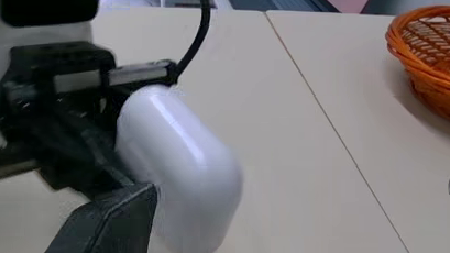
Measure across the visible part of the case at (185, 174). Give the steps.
Actual span: about 5.4 cm
Opposite edges: (145, 88), (219, 245)
Apparent span = sqrt((219 - 145)^2 + (245 - 88)^2) = 174 px
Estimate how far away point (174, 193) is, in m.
0.12
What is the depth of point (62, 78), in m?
0.18
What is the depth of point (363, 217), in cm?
37.2
